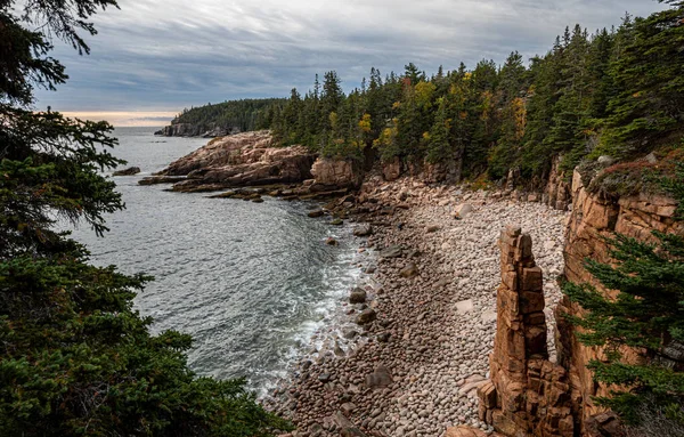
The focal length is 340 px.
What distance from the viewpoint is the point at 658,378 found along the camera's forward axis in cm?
606

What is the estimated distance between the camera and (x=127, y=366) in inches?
164

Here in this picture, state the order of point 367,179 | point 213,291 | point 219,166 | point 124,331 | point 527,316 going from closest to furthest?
point 124,331
point 527,316
point 213,291
point 367,179
point 219,166

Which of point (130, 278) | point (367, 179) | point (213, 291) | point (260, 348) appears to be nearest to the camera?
point (130, 278)

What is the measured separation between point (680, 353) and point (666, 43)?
49.2ft

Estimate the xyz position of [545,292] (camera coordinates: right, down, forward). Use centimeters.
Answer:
(1214, 442, 2009)

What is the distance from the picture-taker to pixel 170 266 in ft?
99.5

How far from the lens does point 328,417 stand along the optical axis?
1482cm

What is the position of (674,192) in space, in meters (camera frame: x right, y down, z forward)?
(6.68, -0.53, 6.77)

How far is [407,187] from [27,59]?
46.4 metres

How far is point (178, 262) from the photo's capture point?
102 ft

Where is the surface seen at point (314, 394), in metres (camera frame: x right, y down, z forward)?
(-1.35, 8.49, 16.28)

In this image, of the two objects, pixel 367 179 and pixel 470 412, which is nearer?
pixel 470 412

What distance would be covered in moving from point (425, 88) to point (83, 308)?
60.9 metres

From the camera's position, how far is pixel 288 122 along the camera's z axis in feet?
247

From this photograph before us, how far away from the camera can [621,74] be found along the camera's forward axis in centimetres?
1641

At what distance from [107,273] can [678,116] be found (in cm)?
2261

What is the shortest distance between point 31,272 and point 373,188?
50229 mm

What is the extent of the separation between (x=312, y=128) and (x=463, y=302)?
5563 centimetres

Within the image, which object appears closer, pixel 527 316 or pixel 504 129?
pixel 527 316

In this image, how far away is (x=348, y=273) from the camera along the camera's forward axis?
2894cm

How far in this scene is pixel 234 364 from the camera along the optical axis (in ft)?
61.0

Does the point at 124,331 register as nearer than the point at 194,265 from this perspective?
Yes
